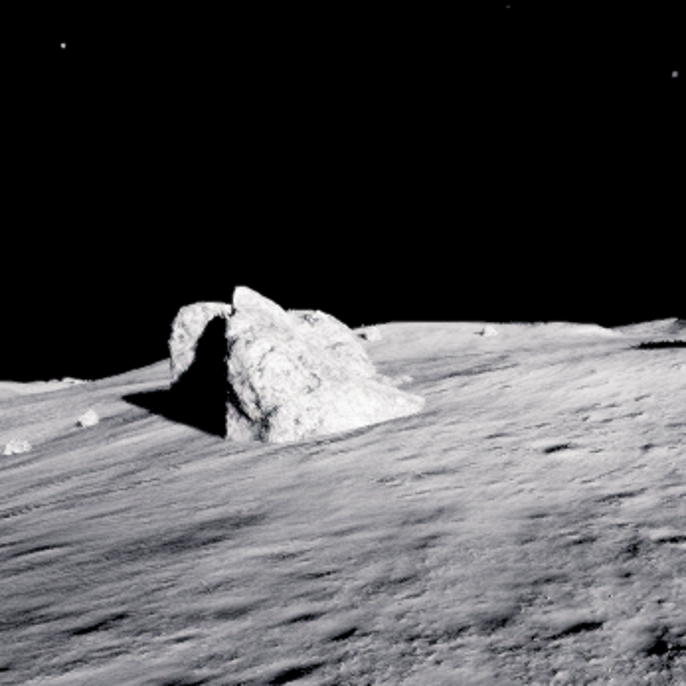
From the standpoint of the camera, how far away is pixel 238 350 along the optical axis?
29.7 metres

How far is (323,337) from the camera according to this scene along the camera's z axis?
132ft

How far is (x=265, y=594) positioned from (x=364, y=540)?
9.86 feet

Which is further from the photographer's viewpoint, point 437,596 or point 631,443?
point 631,443

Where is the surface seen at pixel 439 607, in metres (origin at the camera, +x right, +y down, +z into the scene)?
(1.51, 4.04, 9.40)

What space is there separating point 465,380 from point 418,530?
21.5 meters

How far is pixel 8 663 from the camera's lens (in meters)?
9.43

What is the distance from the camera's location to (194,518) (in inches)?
692

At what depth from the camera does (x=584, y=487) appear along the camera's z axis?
15974 mm

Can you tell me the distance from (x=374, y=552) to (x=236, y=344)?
1870 cm

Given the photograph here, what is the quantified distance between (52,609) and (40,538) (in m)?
6.88

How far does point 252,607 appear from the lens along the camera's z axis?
10.4 metres

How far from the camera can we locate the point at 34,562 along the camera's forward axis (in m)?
15.4

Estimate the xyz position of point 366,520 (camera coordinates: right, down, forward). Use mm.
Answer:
(664, 4260, 15039)

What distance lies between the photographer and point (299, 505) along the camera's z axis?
17.4 metres

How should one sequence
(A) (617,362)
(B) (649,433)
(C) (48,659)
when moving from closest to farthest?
1. (C) (48,659)
2. (B) (649,433)
3. (A) (617,362)

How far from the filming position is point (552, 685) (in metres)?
6.66

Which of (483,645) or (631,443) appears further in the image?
(631,443)

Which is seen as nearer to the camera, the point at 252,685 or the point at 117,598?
the point at 252,685

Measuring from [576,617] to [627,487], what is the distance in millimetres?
8251

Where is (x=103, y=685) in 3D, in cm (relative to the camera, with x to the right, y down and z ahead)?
(-280, 418, 827)

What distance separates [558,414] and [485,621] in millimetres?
18227

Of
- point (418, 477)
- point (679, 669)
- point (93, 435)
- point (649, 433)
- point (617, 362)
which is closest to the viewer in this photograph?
point (679, 669)
